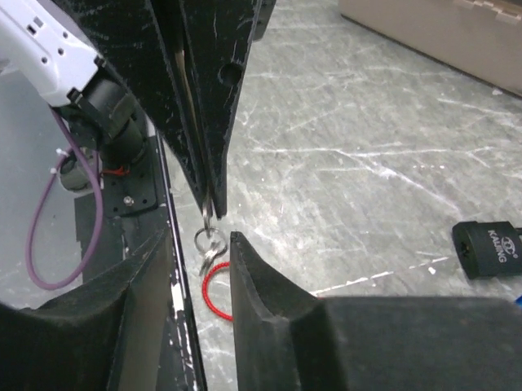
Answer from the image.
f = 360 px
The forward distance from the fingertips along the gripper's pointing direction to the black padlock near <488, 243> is 4.0 inches.
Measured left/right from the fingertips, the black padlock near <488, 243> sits 10.8 inches to the right.
